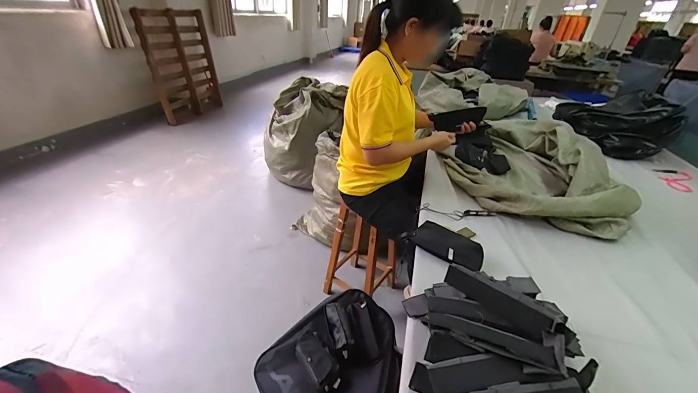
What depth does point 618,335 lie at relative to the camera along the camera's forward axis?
623 millimetres

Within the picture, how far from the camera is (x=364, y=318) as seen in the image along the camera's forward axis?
99.8cm

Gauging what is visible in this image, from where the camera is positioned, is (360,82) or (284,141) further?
(284,141)

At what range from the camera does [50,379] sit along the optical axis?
19.1cm

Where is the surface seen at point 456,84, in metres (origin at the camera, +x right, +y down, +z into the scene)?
(0.751, -0.786, 2.171)

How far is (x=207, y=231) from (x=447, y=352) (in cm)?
185.9

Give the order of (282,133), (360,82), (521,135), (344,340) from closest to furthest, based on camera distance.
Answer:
(344,340) → (360,82) → (521,135) → (282,133)

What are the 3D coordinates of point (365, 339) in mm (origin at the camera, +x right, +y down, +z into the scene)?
(50, 430, 929)

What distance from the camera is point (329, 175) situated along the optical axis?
173.6 centimetres

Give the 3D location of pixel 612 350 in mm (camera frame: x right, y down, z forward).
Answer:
(502, 293, 590)

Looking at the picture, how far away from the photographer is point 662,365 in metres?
0.574

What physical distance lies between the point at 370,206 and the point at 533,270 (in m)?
0.561

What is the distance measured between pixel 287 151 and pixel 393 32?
56.82 inches

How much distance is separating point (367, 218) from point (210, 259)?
1105 millimetres

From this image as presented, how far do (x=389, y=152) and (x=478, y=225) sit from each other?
362mm

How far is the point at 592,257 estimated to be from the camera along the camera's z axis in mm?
836

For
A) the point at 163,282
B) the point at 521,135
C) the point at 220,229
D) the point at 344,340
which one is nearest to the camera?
the point at 344,340

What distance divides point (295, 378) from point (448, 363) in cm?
58.1

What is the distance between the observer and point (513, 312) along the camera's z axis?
512mm

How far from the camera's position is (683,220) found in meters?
1.025

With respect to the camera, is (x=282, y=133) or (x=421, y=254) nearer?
(x=421, y=254)

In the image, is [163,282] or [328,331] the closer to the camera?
[328,331]

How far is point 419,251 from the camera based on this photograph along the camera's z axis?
810 millimetres
